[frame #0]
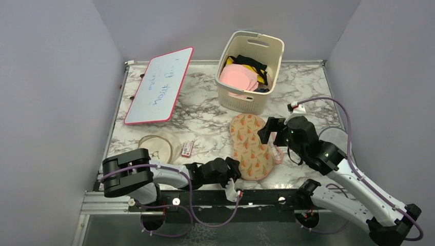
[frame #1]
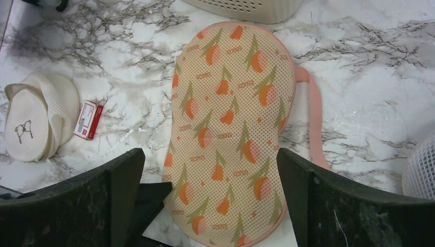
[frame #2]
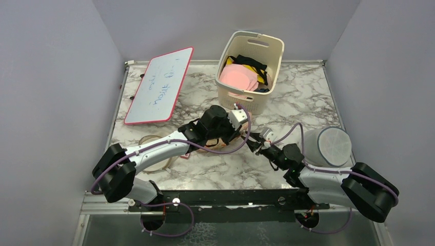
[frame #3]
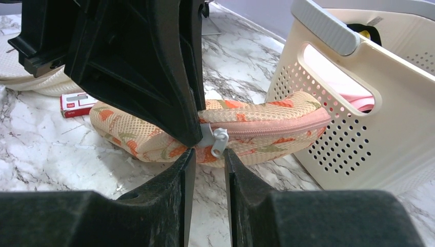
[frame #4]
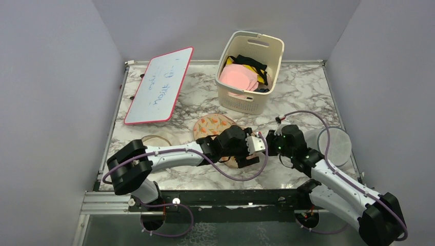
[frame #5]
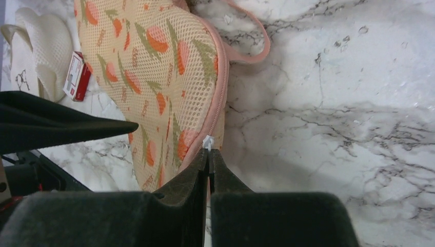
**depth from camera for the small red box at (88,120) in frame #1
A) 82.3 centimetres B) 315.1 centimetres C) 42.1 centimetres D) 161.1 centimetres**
C

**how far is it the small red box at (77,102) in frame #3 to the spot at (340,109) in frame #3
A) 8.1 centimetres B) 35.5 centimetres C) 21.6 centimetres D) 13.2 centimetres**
B

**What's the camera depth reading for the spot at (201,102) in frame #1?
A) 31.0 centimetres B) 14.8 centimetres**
A

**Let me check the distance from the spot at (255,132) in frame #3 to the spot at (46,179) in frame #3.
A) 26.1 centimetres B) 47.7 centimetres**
A

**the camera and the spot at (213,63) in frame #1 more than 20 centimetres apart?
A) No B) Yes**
B

